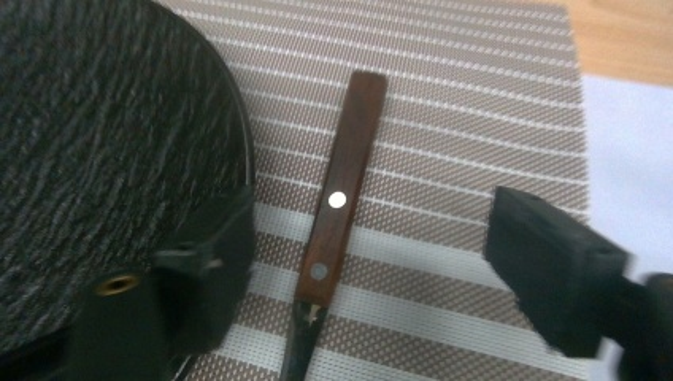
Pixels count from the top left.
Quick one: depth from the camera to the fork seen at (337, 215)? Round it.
It's 0.13 m away.
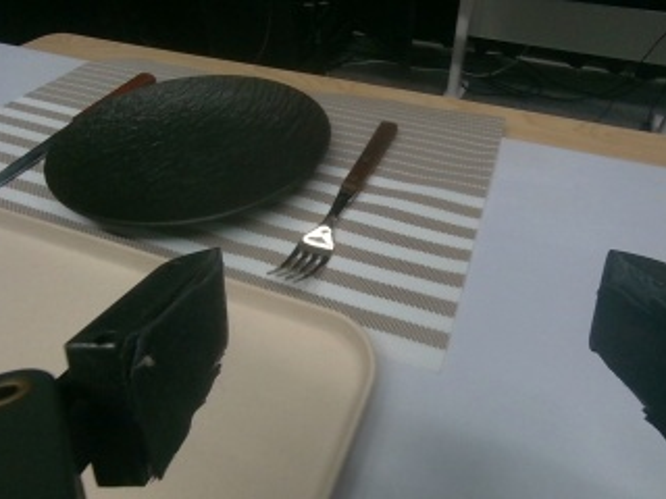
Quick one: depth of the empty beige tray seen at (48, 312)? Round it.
It's 0.26 m away.
